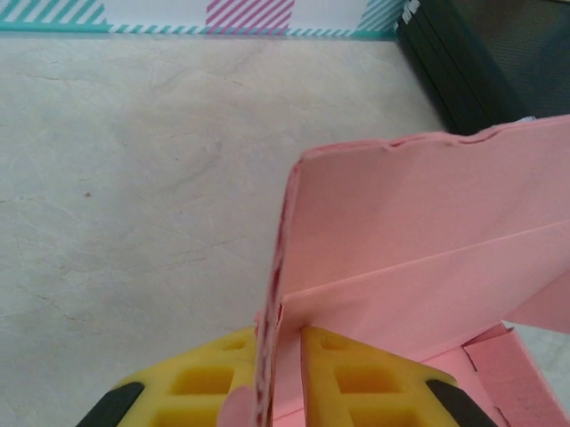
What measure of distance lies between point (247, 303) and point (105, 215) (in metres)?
0.101

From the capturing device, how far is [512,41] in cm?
31.6

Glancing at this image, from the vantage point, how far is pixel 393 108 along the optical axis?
33.3 centimetres

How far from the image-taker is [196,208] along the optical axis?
0.752ft

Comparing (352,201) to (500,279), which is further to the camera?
(500,279)

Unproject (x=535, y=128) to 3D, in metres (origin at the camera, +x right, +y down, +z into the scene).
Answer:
(0.053, -0.018, 0.072)

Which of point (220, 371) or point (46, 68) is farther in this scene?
point (46, 68)

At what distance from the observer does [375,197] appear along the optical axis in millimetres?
68

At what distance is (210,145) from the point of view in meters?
0.257

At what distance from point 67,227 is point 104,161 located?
51 mm

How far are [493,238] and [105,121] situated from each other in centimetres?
24.4

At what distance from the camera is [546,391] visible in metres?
0.178

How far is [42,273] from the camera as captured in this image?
0.615 feet

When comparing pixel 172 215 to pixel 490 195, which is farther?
pixel 172 215

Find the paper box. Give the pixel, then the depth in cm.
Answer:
(427,240), 8.9 cm

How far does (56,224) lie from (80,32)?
0.195 meters

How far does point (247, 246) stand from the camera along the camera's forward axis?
0.740ft

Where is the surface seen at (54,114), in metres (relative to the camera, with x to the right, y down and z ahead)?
(-0.154, -0.069, 0.236)
